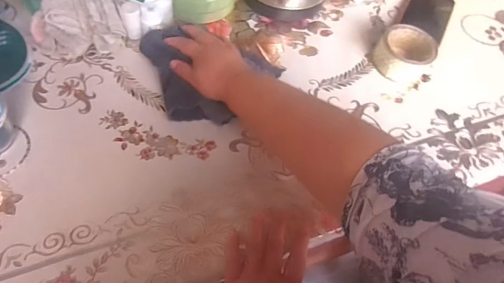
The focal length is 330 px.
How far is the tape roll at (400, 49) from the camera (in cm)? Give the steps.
Edge pixels: (422, 30), (384, 77)
Actual size ≈ 9.9 cm
Apparent size = √((422 - 384)² + (77 - 30)²) = 60 px
Depth = focal length · actual size / apparent size = 330 · 9.9 / 60 = 54.5 cm
